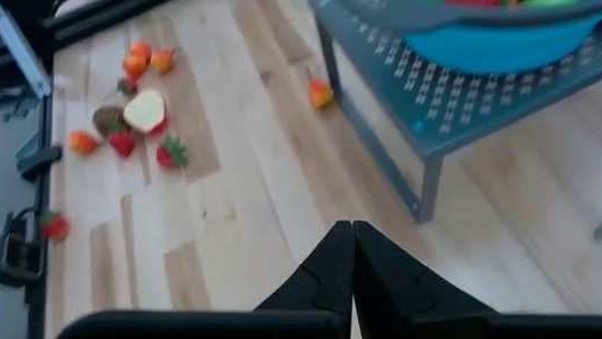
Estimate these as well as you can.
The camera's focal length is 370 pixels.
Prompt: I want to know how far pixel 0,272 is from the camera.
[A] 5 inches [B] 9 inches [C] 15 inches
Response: C

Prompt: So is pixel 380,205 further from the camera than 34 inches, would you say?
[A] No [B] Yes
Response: A

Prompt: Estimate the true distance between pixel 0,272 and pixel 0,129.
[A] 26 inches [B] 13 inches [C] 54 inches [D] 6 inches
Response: B

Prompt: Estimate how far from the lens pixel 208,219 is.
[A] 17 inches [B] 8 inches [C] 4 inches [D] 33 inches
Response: A

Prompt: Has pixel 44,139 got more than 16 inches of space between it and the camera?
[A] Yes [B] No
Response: A

